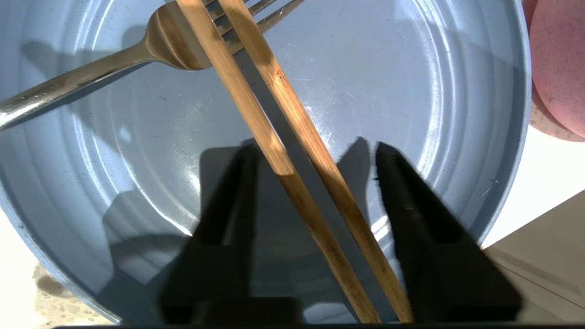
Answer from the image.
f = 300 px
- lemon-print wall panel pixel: Not in frame
